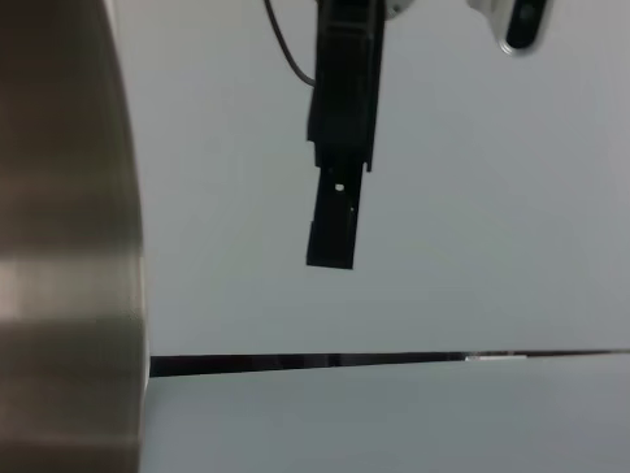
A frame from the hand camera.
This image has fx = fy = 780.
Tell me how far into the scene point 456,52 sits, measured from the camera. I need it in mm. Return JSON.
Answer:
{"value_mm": 754}
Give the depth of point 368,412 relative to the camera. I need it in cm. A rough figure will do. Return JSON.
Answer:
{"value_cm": 80}
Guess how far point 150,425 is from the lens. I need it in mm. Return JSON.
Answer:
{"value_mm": 797}
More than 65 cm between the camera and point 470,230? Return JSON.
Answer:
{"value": true}
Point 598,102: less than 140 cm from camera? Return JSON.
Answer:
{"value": true}
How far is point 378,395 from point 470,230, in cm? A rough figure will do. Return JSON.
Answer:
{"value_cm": 20}
